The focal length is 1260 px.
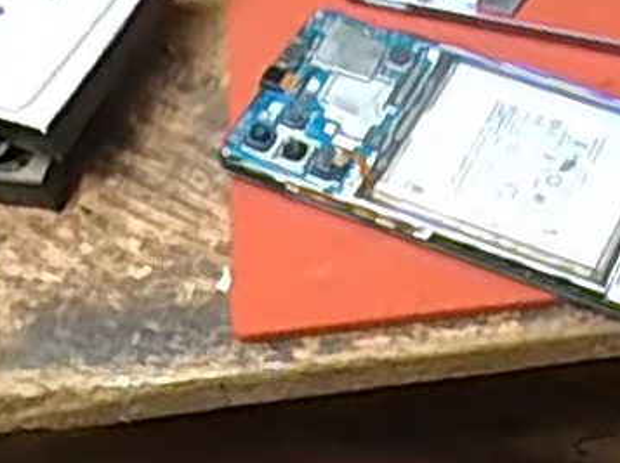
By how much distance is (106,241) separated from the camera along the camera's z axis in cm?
41.2

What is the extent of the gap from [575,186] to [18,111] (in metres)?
0.17

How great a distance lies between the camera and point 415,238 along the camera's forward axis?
38.2 cm

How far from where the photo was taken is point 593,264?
361 millimetres

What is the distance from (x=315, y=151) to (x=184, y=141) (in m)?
0.05

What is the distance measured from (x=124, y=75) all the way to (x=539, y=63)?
13.6 centimetres

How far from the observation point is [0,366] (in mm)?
393

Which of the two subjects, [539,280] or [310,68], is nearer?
[539,280]

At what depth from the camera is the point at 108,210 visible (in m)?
0.42

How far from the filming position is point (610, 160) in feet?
1.24

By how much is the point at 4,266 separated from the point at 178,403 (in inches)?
2.95

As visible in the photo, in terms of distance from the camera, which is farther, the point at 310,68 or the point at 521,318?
the point at 310,68

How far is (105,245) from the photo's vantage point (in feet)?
1.35

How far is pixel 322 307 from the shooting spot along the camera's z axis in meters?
0.38

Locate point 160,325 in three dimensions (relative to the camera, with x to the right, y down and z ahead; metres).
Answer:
(-0.045, 0.029, 0.393)

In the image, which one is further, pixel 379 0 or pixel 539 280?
pixel 379 0

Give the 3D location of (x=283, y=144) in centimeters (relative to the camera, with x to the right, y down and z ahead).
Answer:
(-0.8, -2.7, 40.3)

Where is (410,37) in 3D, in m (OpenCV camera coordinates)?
(0.033, -0.063, 0.418)

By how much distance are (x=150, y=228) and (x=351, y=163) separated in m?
0.07

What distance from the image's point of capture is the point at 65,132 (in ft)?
1.33

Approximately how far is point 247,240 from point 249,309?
0.97 inches
